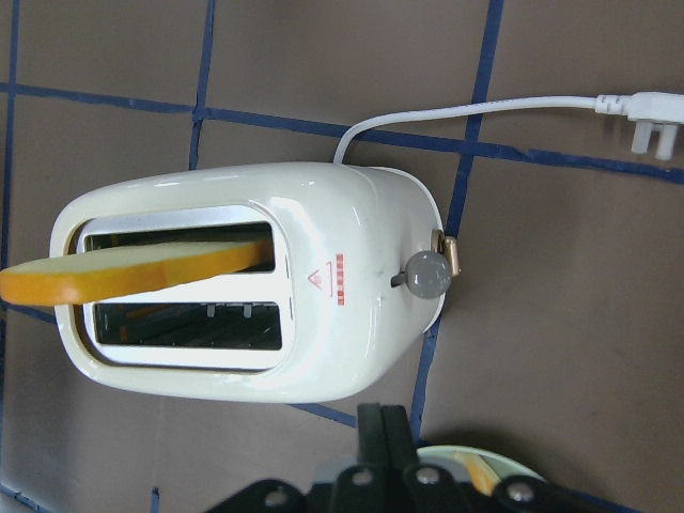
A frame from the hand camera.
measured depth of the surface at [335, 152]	40.5 cm
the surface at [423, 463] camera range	11.9 cm
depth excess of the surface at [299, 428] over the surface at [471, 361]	6.2 cm
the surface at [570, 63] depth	33.8 cm
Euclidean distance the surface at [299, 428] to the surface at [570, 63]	36.1 cm
